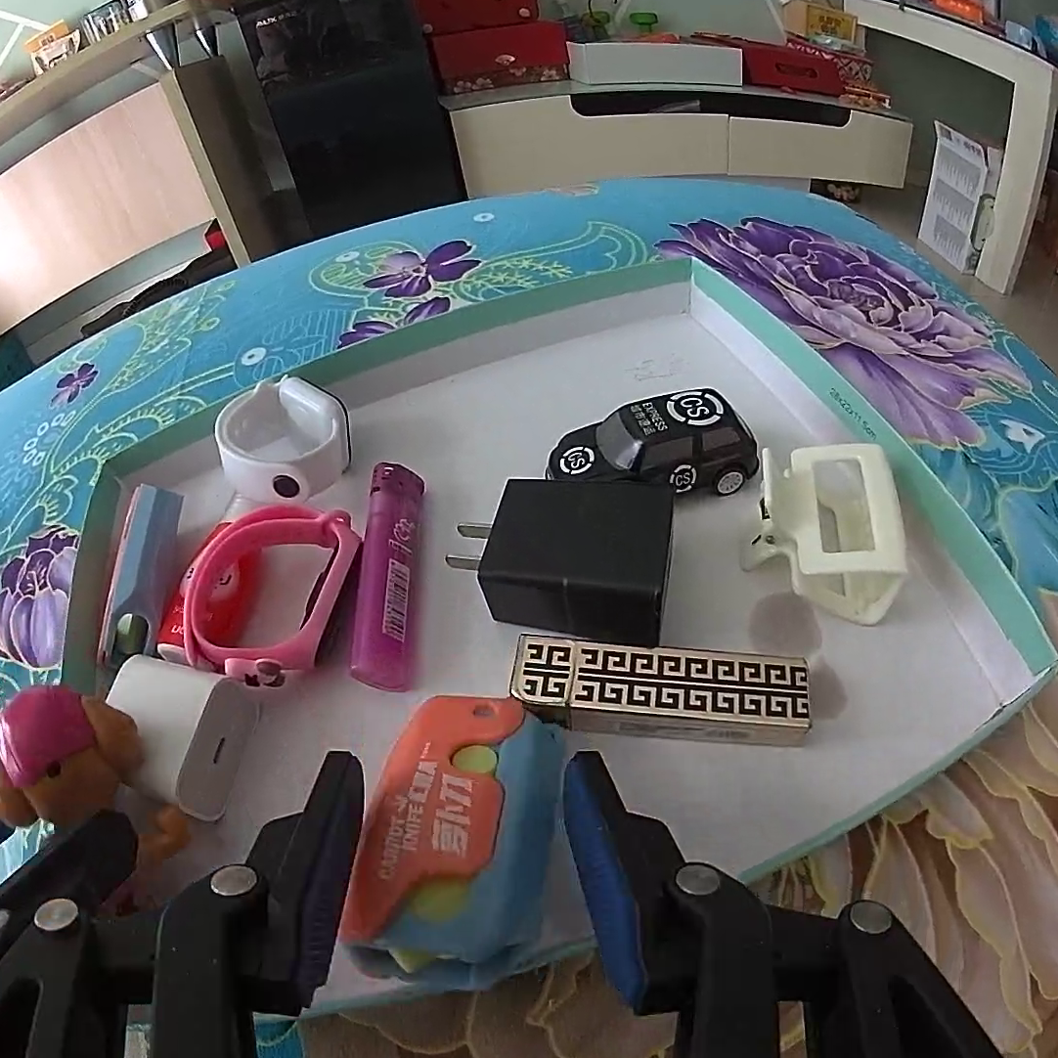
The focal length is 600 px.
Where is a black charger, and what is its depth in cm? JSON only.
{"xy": [576, 557], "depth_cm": 15.5}
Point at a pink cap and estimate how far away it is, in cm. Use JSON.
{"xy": [44, 726], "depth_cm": 12.7}
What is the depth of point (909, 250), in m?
0.27
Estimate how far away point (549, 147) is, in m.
0.97
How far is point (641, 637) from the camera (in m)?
0.15
